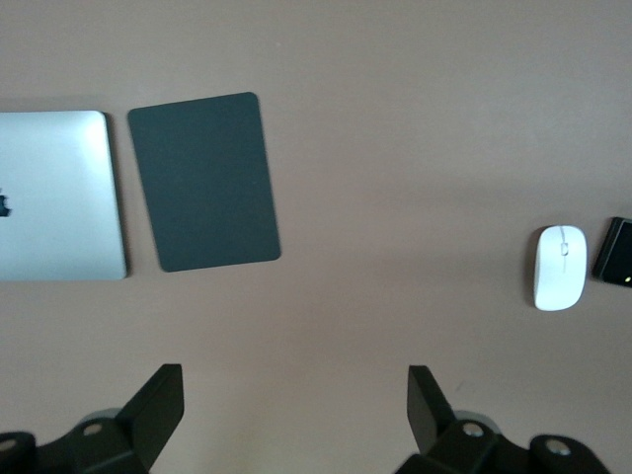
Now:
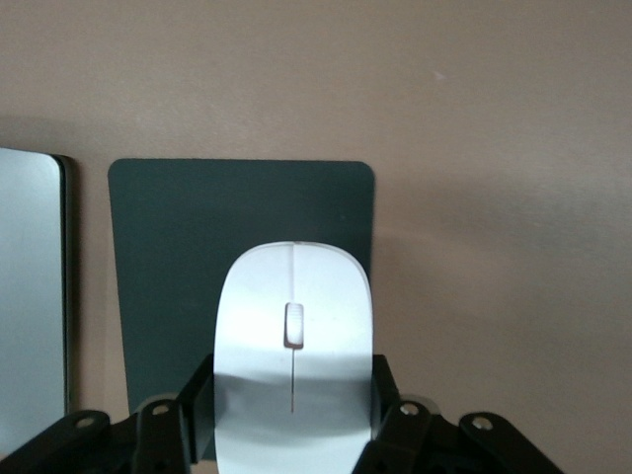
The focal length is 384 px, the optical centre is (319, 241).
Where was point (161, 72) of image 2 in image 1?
[145, 63]
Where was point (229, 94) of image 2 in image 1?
[180, 69]
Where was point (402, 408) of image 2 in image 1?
on the gripper
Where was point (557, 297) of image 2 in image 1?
[358, 146]
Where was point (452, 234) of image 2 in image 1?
[300, 122]
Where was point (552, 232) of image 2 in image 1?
[348, 113]
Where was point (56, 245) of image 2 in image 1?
[106, 158]
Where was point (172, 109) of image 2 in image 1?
[153, 80]
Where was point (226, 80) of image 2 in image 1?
[177, 62]
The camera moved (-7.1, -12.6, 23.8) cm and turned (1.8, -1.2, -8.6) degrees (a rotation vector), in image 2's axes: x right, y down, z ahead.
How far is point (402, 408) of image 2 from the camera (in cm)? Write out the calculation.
In image 1: it moves with the camera, so can't triangulate
Depth ≈ 11.4 cm
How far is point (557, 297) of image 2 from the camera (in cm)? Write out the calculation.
In image 1: (358, 146)
Lens distortion: small
Without the rotation = (358, 146) rotated by (-1.8, 1.2, 8.6) degrees = (379, 166)
Parallax in x = 379 - 557 = -178 px
Pixels from centre = 379 - 319 = 60 px
Depth = (focal length × move right - pixels from centre × move ahead) / parallax = (384 × (-7.1) - 60 × 23.8) / (-178) = (-2726.4 - 1428) / (-178) = -4154.4 / (-178) = 23.3 cm
